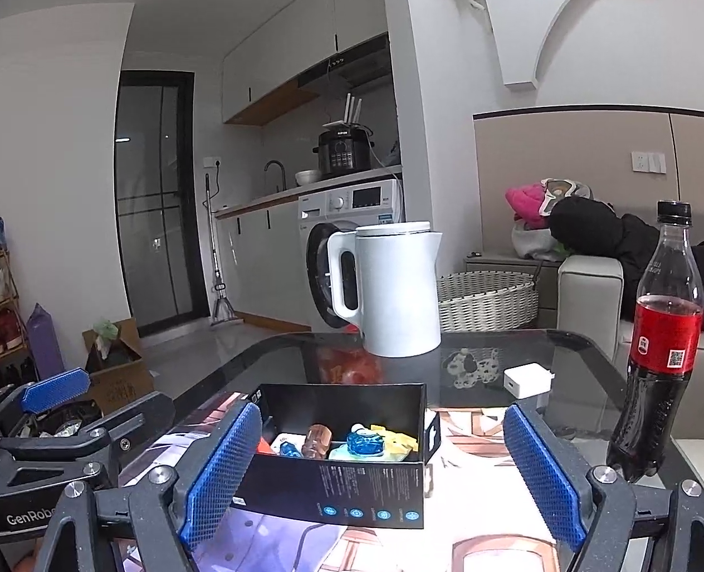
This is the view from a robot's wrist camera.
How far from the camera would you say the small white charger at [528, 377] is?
Estimated at 39.2 centimetres.
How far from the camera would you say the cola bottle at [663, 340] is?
Estimated at 16.8 centimetres.
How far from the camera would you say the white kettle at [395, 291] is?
Estimated at 56.2 centimetres.
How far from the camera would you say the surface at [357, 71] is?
Estimated at 178.6 centimetres.
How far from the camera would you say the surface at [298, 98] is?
Estimated at 229.3 centimetres.
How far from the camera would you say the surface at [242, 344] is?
Estimated at 212.4 centimetres.
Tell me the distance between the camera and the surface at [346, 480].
I'd say 21.3 centimetres.
